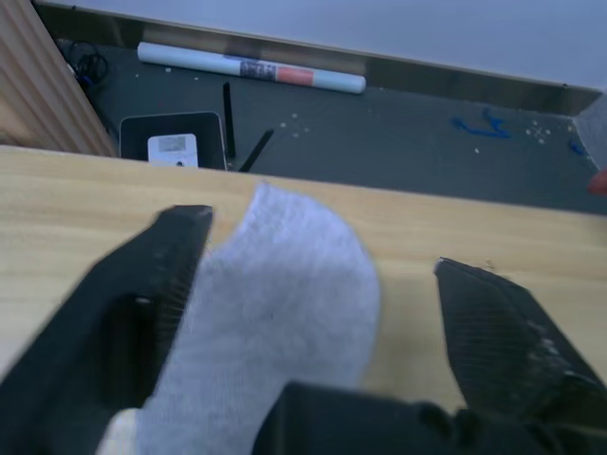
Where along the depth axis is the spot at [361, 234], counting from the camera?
Approx. 14.7 centimeters
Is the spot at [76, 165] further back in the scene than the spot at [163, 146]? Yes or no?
No
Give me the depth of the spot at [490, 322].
Approx. 7.7 centimeters
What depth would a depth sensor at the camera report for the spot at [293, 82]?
Approx. 100.2 centimeters
